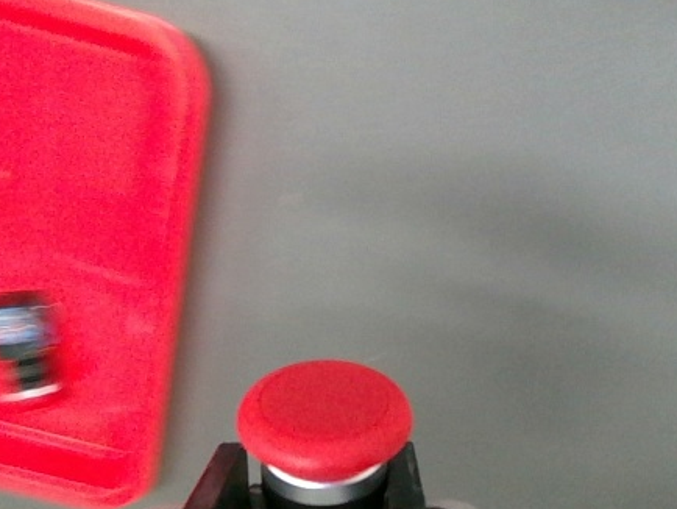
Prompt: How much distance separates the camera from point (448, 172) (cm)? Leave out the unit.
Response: 34.1

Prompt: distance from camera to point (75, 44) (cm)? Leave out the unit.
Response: 33.4

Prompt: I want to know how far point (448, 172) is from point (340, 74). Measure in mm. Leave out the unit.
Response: 80

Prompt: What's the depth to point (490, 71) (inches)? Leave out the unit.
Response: 12.6

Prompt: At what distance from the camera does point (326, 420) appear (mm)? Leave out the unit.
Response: 136

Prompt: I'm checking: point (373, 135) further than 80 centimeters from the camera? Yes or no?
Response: No.

